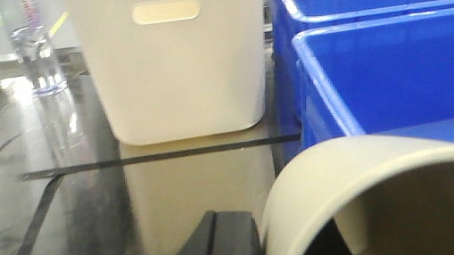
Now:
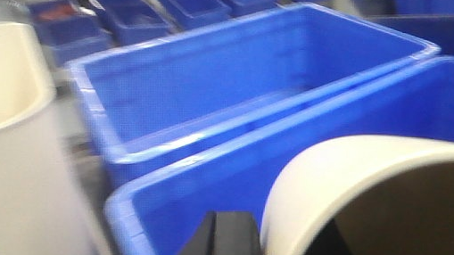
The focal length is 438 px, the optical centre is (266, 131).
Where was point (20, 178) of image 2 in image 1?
[234, 15]
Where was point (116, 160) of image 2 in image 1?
[297, 20]
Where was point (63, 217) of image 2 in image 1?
[253, 55]
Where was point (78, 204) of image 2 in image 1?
[263, 50]
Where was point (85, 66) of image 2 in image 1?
out of view
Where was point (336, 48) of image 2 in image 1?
out of view
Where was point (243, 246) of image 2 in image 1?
on the gripper
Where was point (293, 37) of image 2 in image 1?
out of view
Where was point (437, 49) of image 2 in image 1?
out of view
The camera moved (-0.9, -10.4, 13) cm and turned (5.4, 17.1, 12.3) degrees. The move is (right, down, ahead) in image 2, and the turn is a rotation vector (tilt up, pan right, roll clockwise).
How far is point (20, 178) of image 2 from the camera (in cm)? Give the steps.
Match in image 1: (234, 15)
Lens distortion: small
Without the rotation = (234, 15) rotated by (-5.4, -17.1, -12.3) degrees = (77, 76)
Shift in y = 76 - 178 = -102 px
Pixels from centre = 76 - 131 = -55 px
Depth = (focal length × move down - pixels from centre × move ahead) / shift = (438 × (-10.4) - (-55) × 13) / (-102) = (-4555.2 - (-715)) / (-102) = -3840.2 / (-102) = 37.6 cm
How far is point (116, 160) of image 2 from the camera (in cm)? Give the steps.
Match in image 1: (297, 20)
Lens distortion: small
Without the rotation = (297, 20) rotated by (-5.4, -17.1, -12.3) degrees = (145, 70)
Shift in y = 70 - 160 = -90 px
Pixels from centre = 70 - 131 = -61 px
Depth = (focal length × move down - pixels from centre × move ahead) / shift = (438 × (-10.4) - (-61) × 13) / (-90) = (-4555.2 - (-793)) / (-90) = -3762.2 / (-90) = 41.8 cm
